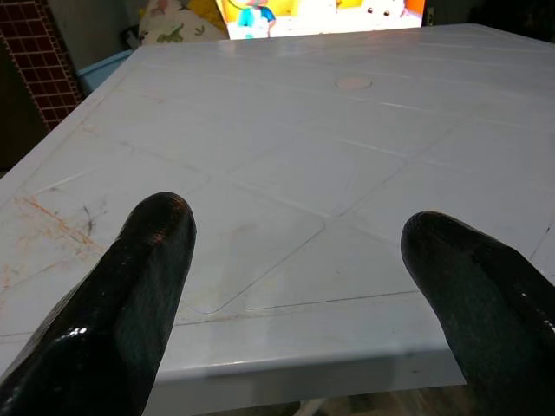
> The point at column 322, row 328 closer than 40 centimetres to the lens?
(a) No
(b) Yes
b
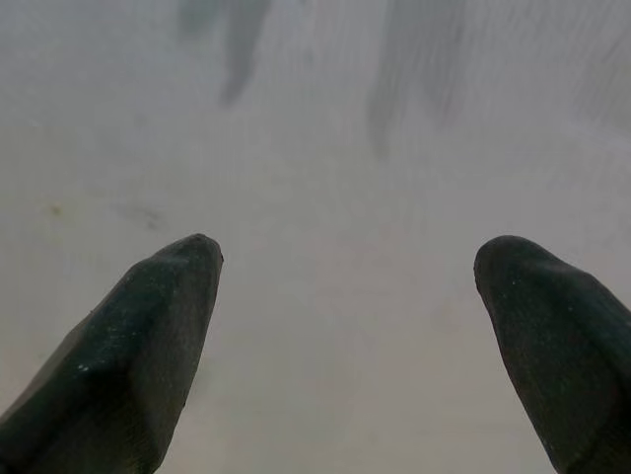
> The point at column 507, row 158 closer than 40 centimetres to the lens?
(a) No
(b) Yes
b
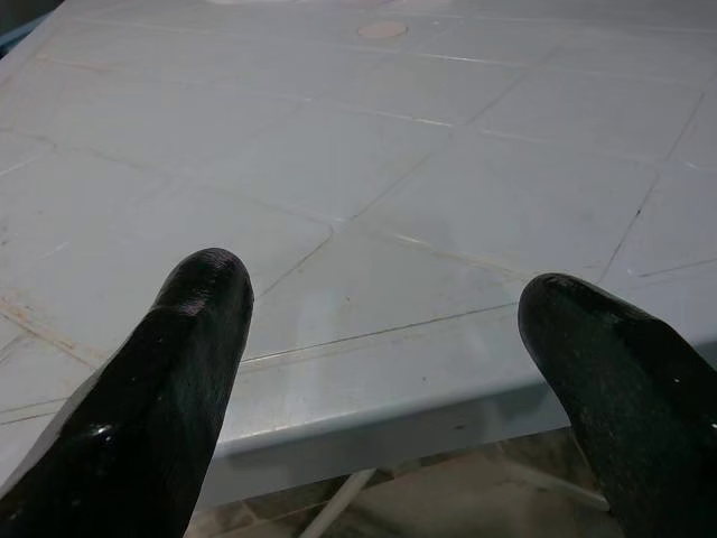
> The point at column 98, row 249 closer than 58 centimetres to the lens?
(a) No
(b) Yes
b
